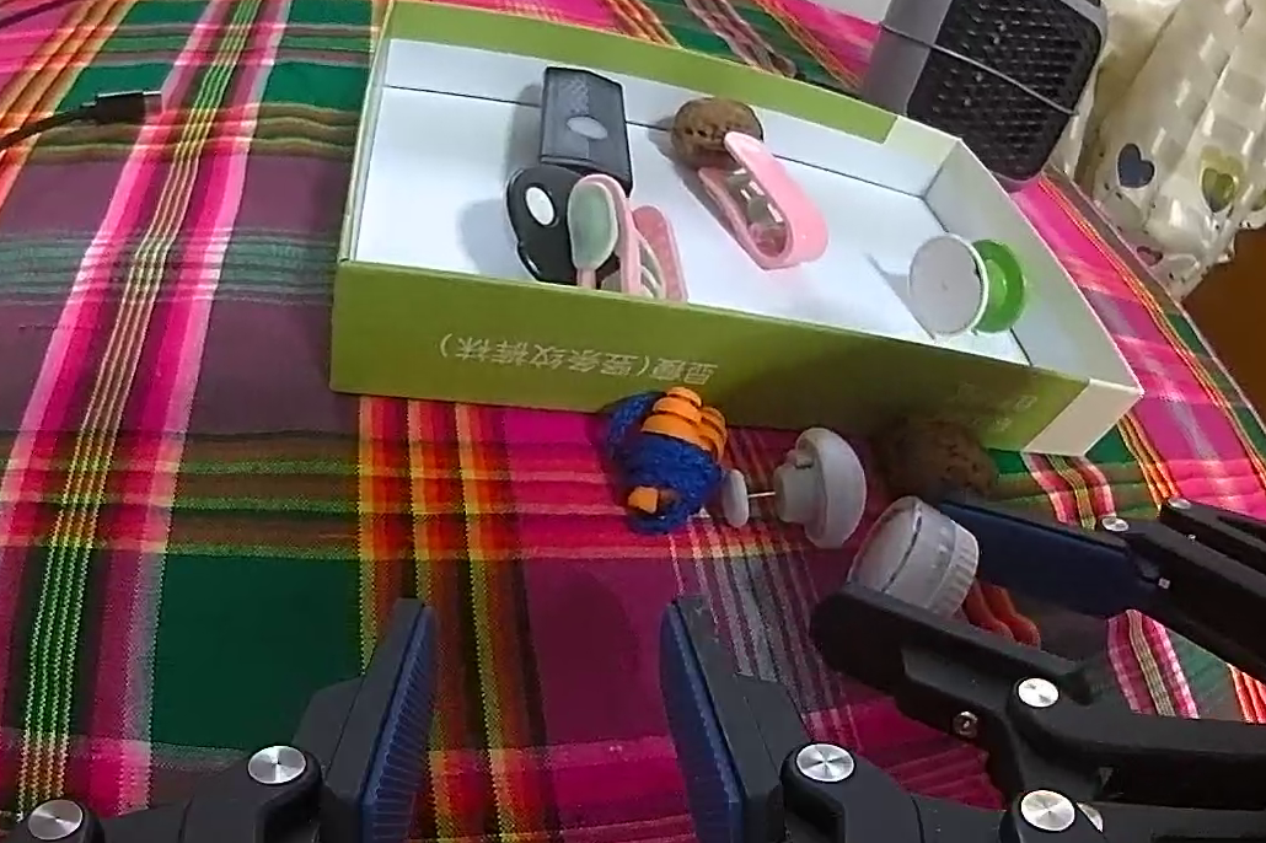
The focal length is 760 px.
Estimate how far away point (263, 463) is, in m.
0.14
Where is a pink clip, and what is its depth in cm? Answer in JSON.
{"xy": [768, 214], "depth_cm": 22.1}
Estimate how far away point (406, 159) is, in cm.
21.4
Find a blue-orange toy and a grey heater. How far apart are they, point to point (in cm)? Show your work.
Blue-orange toy: at (666, 441), depth ≈ 14.8 cm
Grey heater: at (987, 48), depth ≈ 27.1 cm
Difference in the image plane ≈ 24.9 cm
Depth difference = 27.1 − 14.8 = 12.3 cm
Total distance = √(difference in the image plane² + depth difference²) = √(24.9² + 12.3²) = 27.8 cm
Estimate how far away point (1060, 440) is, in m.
0.20
